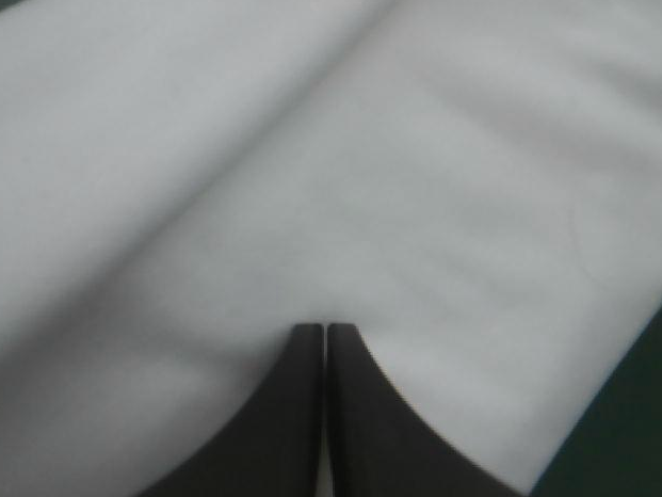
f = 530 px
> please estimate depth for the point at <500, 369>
13.9 centimeters
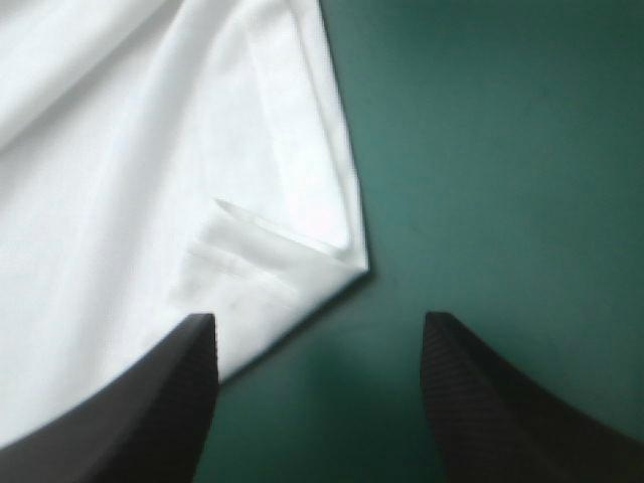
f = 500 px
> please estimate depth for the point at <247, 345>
16.7 centimeters
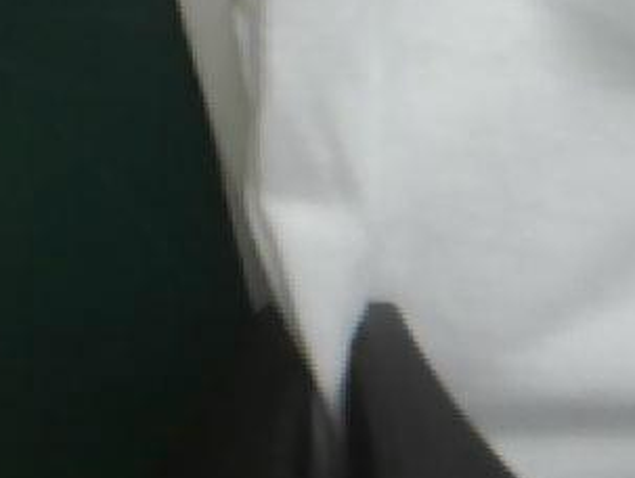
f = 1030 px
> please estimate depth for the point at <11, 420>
12.2 centimeters
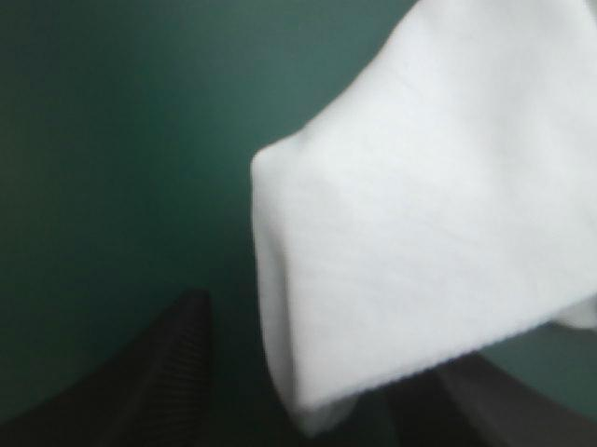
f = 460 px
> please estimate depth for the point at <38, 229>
13.3 centimeters
